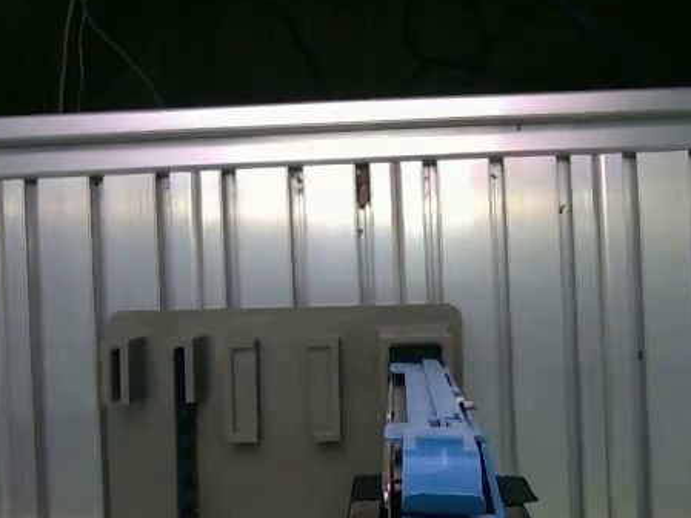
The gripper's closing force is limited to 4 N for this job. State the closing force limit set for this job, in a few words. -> 4 N
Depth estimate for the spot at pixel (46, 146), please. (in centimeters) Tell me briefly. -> Looks like 38.0cm.
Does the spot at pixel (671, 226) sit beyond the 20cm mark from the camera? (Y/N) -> Y
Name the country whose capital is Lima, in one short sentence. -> Lima is the capital of Peru.
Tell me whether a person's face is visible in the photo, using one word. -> No
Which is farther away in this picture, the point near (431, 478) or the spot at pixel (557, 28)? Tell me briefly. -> the spot at pixel (557, 28)
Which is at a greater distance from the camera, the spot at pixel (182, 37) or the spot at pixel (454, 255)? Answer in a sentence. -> I think the spot at pixel (182, 37).
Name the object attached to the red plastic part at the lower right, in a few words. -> The plastic part is blue, not red; it meets a grey-brown panel.
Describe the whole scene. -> A ribbed, silvery metal surface fills most of the view, with a dark area along the top. In front of it is a grey-brown panel with several rectangular slots or raised frames, and a light blue plastic part sits at its right side.
